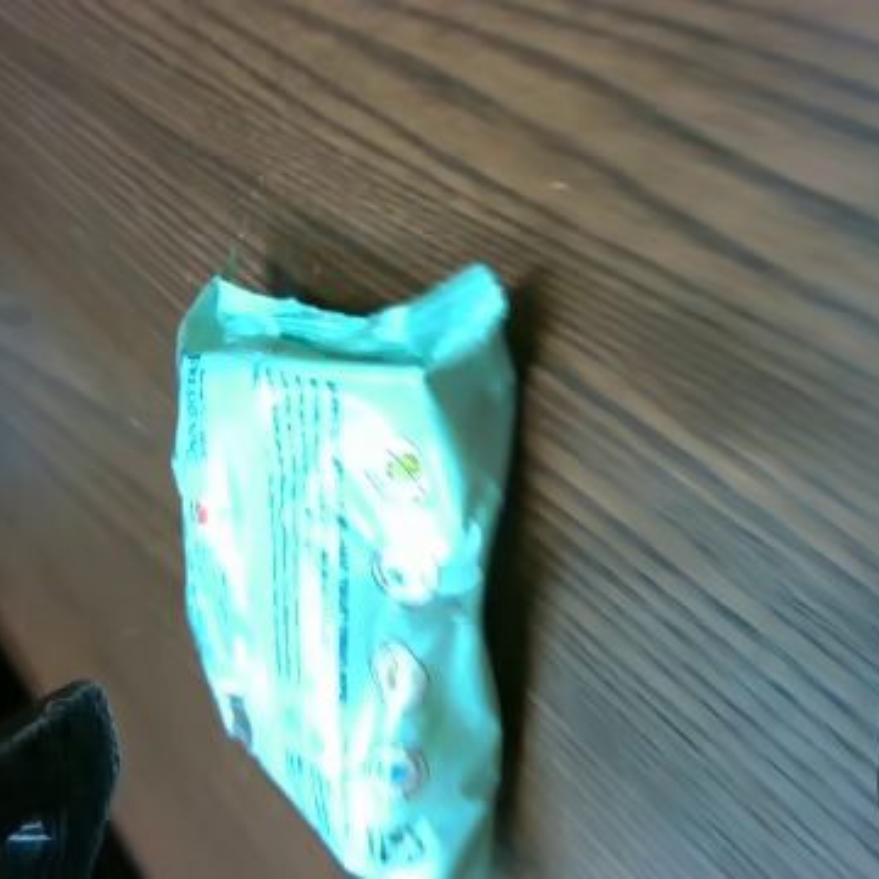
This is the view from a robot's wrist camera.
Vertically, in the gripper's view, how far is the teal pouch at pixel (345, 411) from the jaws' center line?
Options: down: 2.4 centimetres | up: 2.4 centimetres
up: 2.4 centimetres
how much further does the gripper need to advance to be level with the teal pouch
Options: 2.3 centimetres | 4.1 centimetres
4.1 centimetres
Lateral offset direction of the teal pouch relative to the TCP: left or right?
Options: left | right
left
